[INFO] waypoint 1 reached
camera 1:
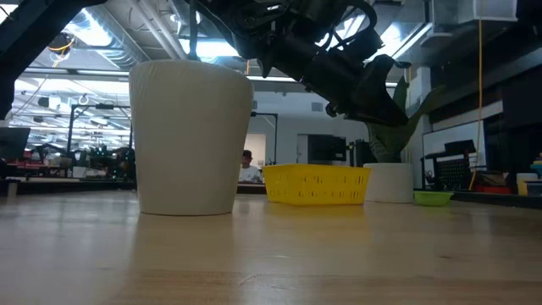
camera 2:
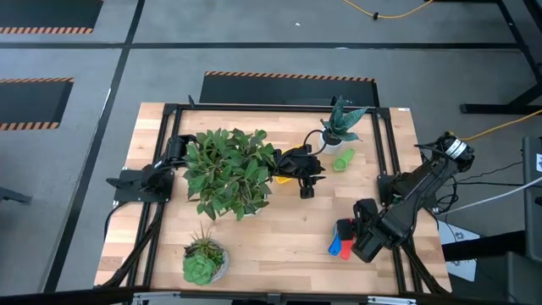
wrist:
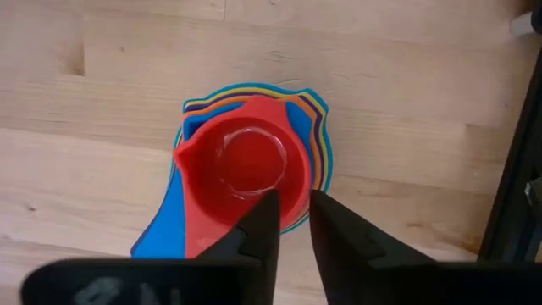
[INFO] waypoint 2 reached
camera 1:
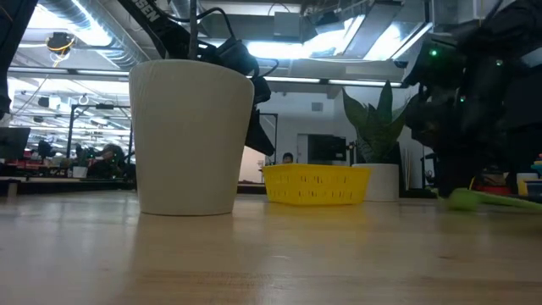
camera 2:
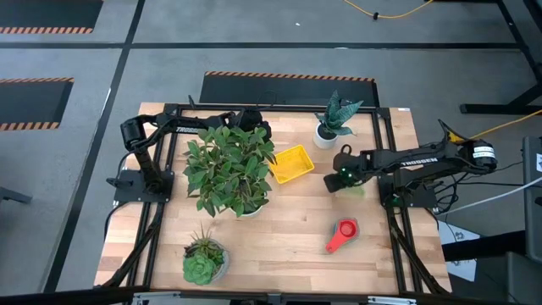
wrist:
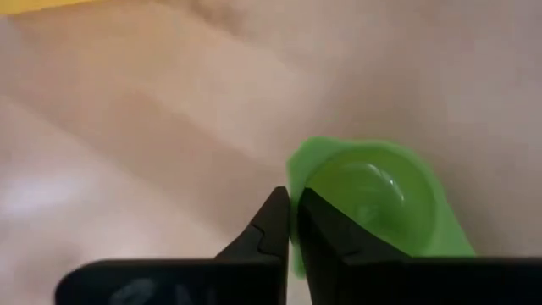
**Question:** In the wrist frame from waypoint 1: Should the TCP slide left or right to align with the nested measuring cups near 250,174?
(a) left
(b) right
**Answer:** a

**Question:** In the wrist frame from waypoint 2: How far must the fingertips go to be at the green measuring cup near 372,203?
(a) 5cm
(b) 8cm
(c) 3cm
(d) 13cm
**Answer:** c

